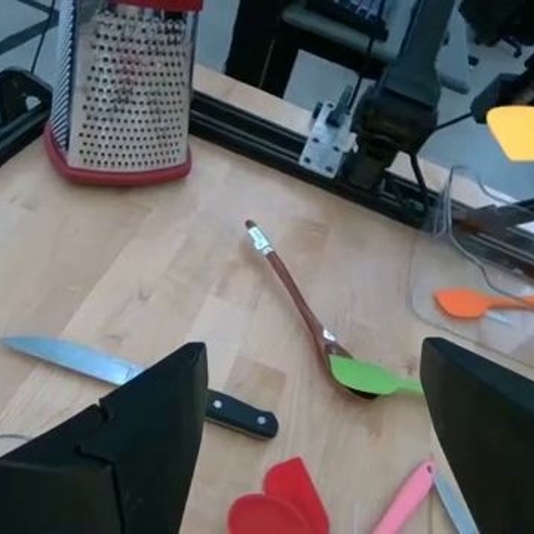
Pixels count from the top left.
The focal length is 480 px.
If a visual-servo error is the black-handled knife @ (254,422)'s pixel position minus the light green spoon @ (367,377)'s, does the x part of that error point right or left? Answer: Left.
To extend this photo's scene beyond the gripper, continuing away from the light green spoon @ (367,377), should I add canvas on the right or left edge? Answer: Left.
